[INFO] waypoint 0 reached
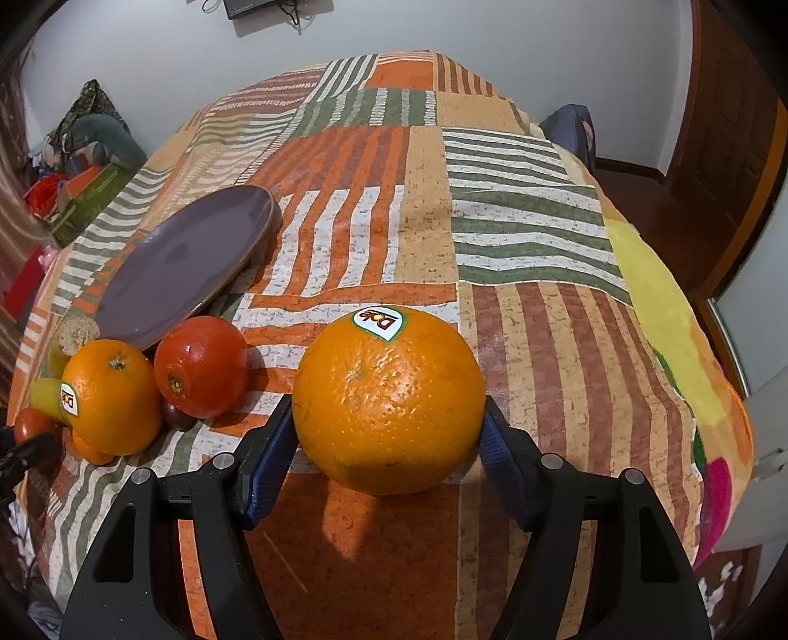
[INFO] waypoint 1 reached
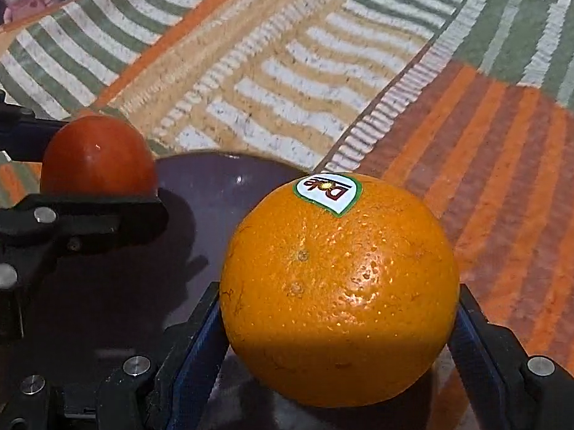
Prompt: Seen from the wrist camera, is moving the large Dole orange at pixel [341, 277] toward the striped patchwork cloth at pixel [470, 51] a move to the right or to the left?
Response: Right.

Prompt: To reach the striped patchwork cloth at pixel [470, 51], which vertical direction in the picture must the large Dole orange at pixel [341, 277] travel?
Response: Up.

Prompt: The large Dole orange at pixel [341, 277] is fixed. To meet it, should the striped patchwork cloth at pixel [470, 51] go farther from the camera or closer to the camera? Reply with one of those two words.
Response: Closer.

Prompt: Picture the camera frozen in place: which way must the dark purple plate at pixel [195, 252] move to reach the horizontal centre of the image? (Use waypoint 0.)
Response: Right.

